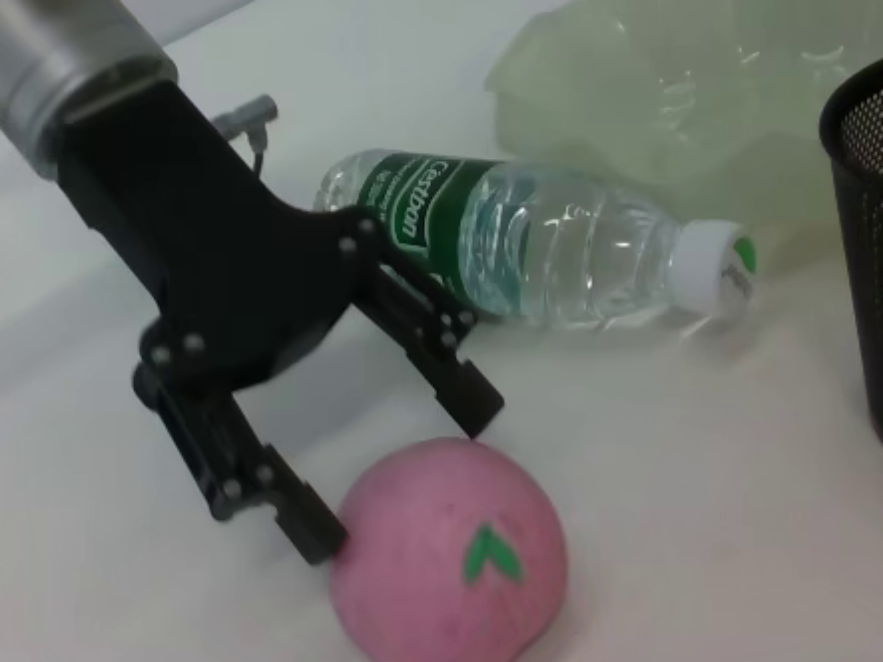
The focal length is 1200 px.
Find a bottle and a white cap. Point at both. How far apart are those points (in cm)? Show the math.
Bottle: pixel (553, 248), depth ≈ 43.9 cm
White cap: pixel (712, 264), depth ≈ 40.2 cm
Difference across the image ≈ 4.6 cm
Depth difference = 43.9 − 40.2 = 3.7 cm
Straight-line distance = √(difference across the image² + depth difference²) = √(4.6² + 3.7²) = 5.9 cm
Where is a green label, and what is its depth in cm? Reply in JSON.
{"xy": [415, 190], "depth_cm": 47.4}
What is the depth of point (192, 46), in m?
0.893
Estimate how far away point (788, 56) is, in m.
0.566
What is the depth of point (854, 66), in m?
0.545
